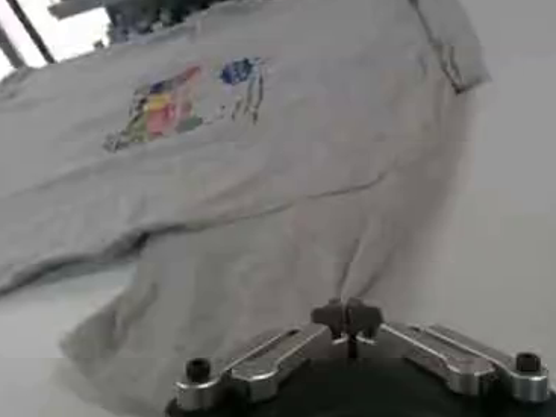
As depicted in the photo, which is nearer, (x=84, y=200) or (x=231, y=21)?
(x=84, y=200)

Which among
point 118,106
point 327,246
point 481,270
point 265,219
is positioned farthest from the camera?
point 118,106

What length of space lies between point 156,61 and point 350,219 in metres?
0.399

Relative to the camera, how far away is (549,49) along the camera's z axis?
359 mm

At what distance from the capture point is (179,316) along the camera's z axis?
28.8 centimetres

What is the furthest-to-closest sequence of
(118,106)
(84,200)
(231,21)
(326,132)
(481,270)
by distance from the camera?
(231,21), (118,106), (84,200), (326,132), (481,270)

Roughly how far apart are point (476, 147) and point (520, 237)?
0.082 m

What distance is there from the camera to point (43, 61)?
2.252m

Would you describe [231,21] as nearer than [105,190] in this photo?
No

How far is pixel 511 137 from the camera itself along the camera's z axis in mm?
303

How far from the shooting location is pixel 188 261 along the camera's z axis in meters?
0.318

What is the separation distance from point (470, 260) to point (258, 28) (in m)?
0.420

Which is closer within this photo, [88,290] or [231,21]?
[88,290]

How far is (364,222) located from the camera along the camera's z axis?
0.294 meters

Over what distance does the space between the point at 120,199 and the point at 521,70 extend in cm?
31.4

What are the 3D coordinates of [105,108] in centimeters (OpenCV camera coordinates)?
(-17.9, -10.4, 54.7)

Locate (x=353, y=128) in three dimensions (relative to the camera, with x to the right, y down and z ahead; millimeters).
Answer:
(56, -58, 364)

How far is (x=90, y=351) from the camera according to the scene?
0.961 feet

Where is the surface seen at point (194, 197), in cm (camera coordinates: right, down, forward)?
(-5.8, -0.7, 36.3)

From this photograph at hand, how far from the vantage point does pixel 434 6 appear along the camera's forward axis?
0.470 meters

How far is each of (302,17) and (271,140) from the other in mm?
237

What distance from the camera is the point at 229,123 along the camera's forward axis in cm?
42.9

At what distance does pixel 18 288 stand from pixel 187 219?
4.99 inches
